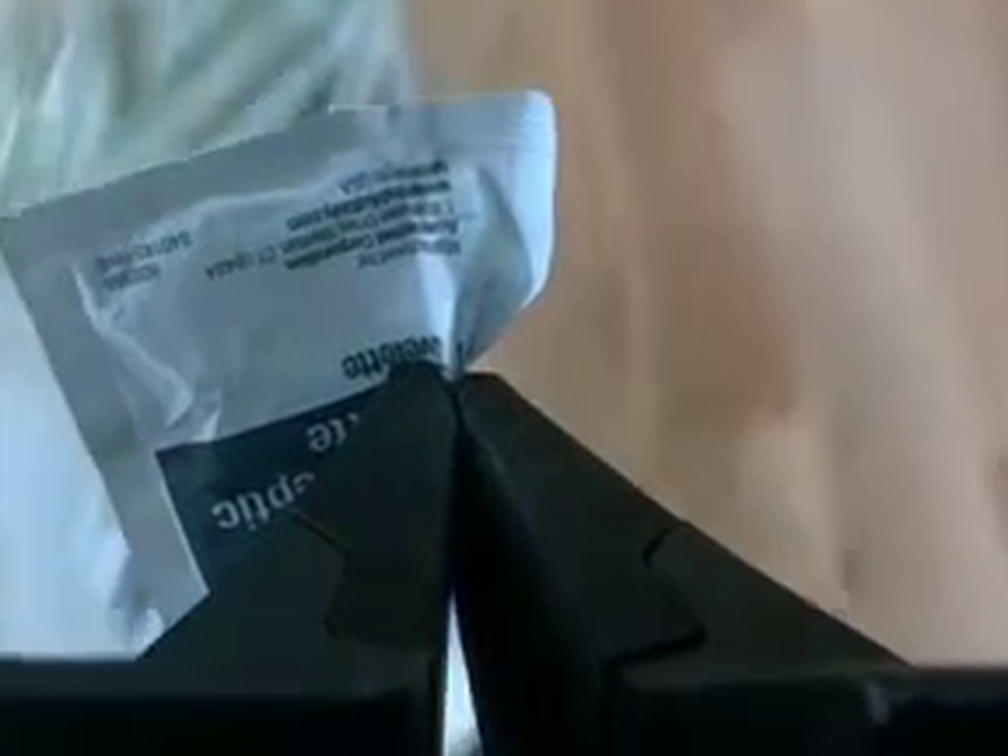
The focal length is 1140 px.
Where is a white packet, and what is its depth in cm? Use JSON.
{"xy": [323, 253], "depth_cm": 10.2}
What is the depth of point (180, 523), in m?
0.108
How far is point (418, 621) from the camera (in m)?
0.062
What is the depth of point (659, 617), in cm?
6.3
